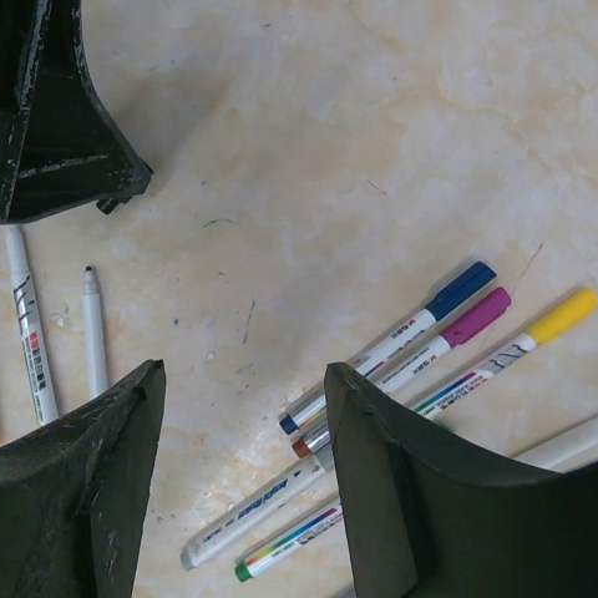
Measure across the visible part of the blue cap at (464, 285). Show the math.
Physical size ≈ 3.9 cm
Opposite edges: (431, 312), (488, 267)
Apparent size = sqrt((488 - 431)^2 + (312 - 267)^2) = 73 px
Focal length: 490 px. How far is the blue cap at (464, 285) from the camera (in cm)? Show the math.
Depth = focal length * physical size / apparent size = 490 * 3.9 / 73 = 26.2 cm
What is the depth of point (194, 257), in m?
0.263
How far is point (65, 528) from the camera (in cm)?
7.0
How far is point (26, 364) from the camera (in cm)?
25.5
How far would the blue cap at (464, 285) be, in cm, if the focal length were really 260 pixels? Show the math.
Depth = focal length * physical size / apparent size = 260 * 3.9 / 73 = 13.9 cm
